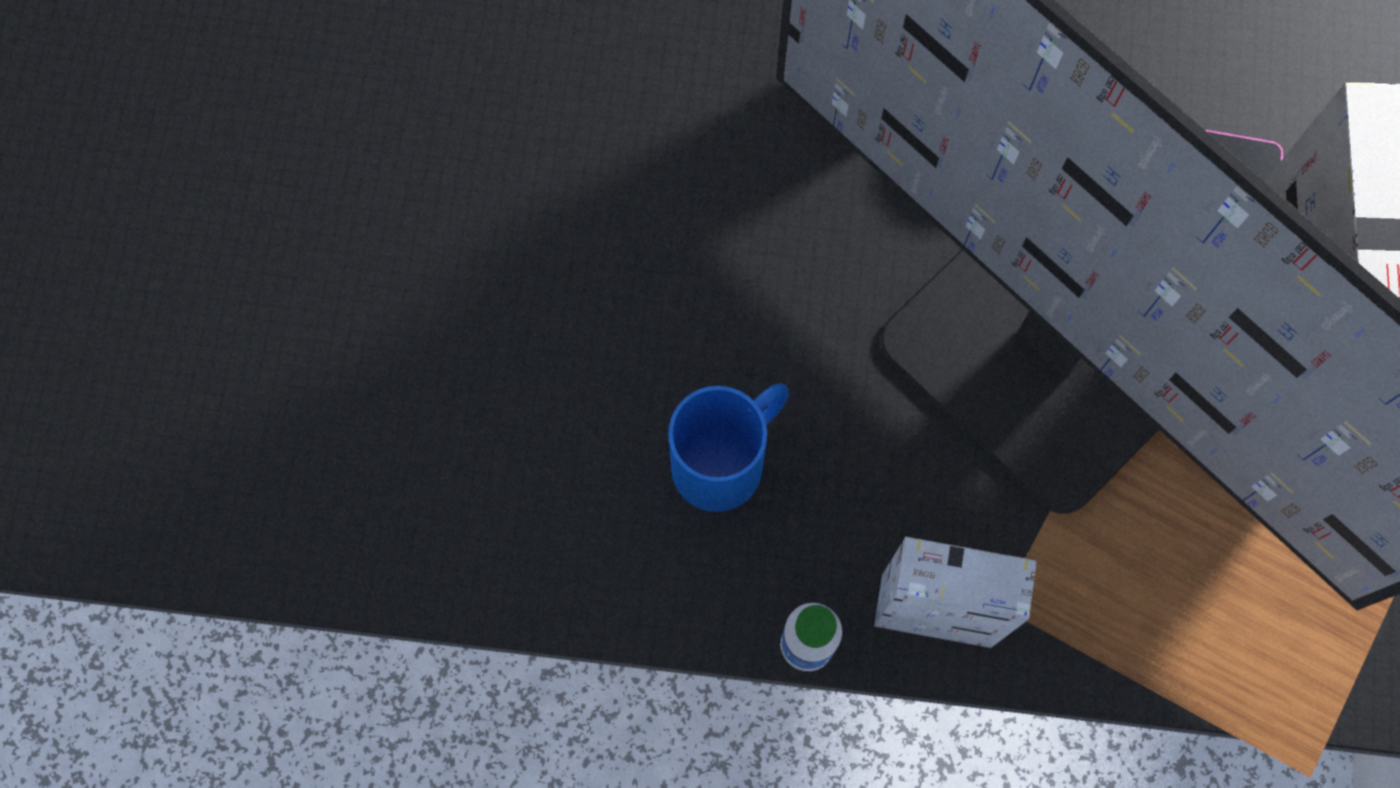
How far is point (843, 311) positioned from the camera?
141.1 centimetres

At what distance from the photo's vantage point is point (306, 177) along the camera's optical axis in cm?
144.5

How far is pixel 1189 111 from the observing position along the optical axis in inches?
57.47

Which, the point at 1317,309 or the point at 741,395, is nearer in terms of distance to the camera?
the point at 1317,309

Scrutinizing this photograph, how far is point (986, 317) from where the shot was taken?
4.589 ft

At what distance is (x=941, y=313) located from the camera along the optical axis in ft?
4.592

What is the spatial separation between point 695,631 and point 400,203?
1.454ft

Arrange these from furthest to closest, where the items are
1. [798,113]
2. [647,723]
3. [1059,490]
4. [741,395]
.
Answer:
[647,723] > [798,113] > [1059,490] > [741,395]

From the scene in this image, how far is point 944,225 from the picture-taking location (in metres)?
1.317

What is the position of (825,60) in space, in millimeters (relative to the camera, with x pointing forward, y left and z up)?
(1262, -94, 250)

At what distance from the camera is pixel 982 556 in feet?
3.903

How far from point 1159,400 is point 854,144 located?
31.1 cm

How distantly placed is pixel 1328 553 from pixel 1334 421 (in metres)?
0.187

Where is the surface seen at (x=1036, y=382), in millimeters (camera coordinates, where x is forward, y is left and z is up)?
(1384, -276, 9)

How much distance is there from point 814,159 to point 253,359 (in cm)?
50.2

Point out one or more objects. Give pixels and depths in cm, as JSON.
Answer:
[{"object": "monitor", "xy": [1114, 275], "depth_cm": 115.0}, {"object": "bottle", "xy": [810, 636], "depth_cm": 122.9}]

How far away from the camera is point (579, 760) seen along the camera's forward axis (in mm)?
2130

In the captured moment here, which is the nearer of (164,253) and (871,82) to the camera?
(871,82)
